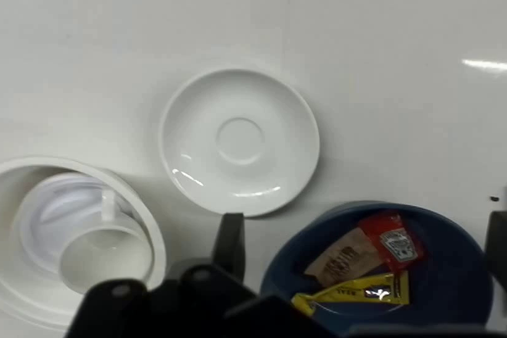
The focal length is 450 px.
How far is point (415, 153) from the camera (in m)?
0.364
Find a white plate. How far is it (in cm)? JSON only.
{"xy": [237, 127], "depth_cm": 35.4}
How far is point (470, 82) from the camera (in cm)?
34.5
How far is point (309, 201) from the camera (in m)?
0.381
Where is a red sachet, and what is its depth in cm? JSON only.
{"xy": [396, 242], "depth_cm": 36.9}
